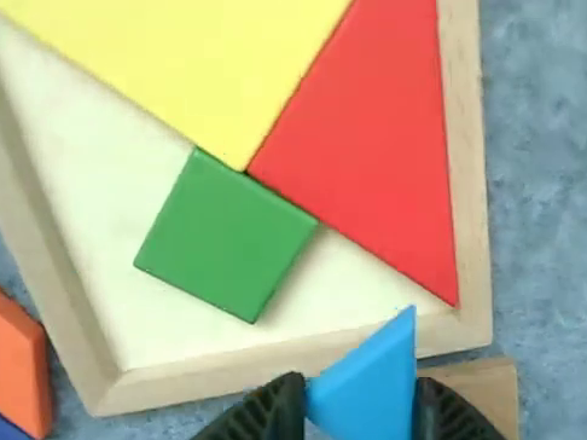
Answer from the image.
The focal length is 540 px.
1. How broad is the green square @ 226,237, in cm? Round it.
approx. 3 cm
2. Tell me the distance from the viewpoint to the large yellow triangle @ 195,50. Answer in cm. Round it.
approx. 12 cm
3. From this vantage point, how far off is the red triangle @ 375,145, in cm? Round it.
approx. 13 cm
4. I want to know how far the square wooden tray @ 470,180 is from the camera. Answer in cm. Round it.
approx. 14 cm
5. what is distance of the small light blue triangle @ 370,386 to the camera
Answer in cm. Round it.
approx. 12 cm
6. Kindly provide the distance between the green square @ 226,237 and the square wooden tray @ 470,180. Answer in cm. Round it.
approx. 6 cm
